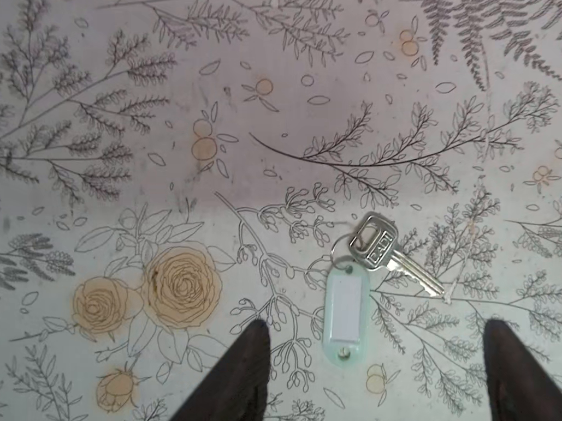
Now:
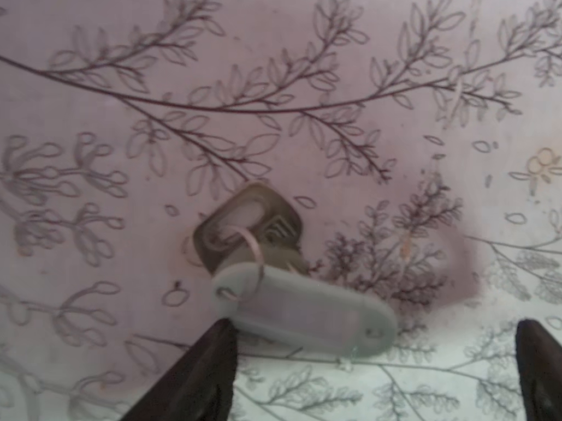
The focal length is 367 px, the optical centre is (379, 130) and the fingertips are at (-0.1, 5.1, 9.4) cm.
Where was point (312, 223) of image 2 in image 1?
[420, 218]
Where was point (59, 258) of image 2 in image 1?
[306, 243]
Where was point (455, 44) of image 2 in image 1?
[481, 118]
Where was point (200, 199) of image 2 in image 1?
[366, 210]
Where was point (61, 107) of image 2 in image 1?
[307, 172]
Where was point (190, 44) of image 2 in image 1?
[359, 137]
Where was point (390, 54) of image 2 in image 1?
[449, 128]
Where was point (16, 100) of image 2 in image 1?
[290, 171]
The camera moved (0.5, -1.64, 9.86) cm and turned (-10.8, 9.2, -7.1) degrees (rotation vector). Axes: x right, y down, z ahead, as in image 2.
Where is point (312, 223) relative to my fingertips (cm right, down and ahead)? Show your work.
Match in image 1: (420, 218)
Lens distortion: small
With the camera's turn undone = (420, 218) rotated by (10.8, -9.2, 7.1) degrees = (354, 148)
Shift in y = 148 − 223 = -75 px
Pixels from centre = 148 − 130 = 18 px
Depth = (focal length × move down − pixels from centre × move ahead) / shift = (367 × (-1.64) − 18 × 9.86) / (-75) = (-601.88 − 177.48) / (-75) = -779.36 / (-75) = 10.4 cm
Right of the camera = (x − centre x) × depth / focal length = (312 − 379) × 10.4 / 367 = -1.9 cm
Down from the camera = (y − centre y) × depth / focal length = (223 − 130) × 10.4 / 367 = 2.6 cm
From the fingertips = (right, down, depth) − fingertips = (-1.9, 2.6, 10.4) − (-0.1, 5.1, 9.4) = (-1.8, -2.5, 1.0) cm
Would closing now pinch that exact spot? no
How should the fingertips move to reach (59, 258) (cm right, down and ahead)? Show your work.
Match in image 1: (306, 243)
Lens distortion: small
With the camera's turn undone = (306, 243) rotated by (10.8, -9.2, 7.1) degrees = (237, 161)
Shift in x = 237 − 59 = 178 px
Pixels from centre = 237 − 379 = -142 px
Depth = (focal length × move right − pixels from centre × move ahead) / shift = (367 × 0.5 − (-142) × 9.86) / 178 = (183.5 − (-1400.12)) / 178 = 1583.62 / 178 = 8.9 cm
Right of the camera ≈ -7.8 cm
Down from the camera ≈ 2.9 cm
From the fingertips = (right, down, depth) − fingertips = (-7.8, 2.9, 8.9) − (-0.1, 5.1, 9.4) = (-7.7, -2.2, -0.5) cm
Would closing now pinch that exact spot? no
